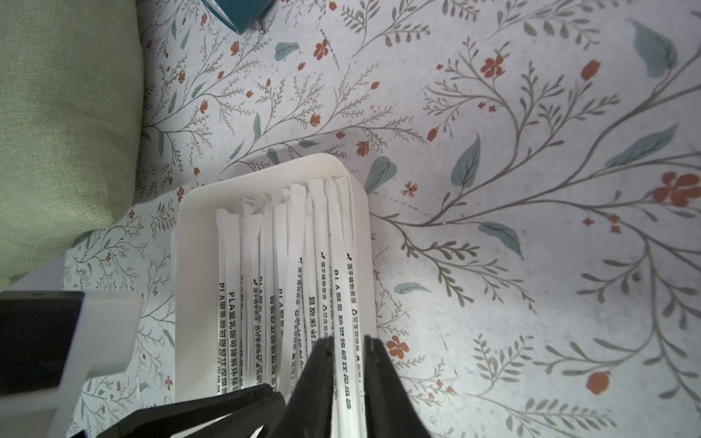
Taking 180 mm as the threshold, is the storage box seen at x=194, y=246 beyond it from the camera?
yes
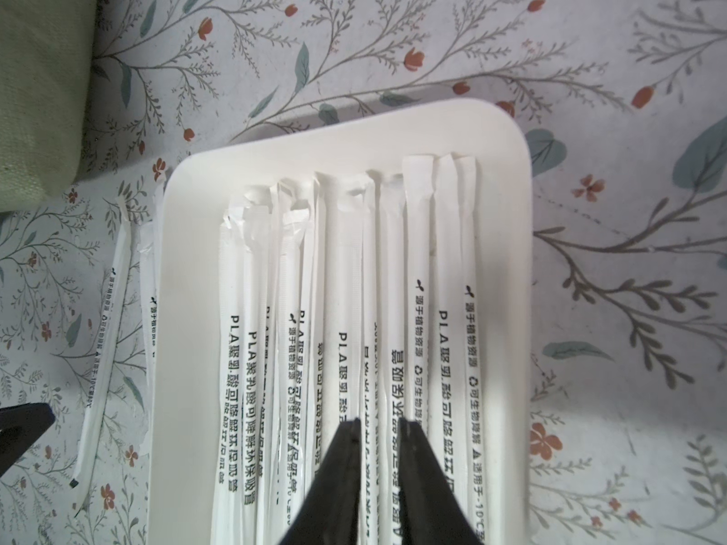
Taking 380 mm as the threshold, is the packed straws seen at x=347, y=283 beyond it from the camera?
no
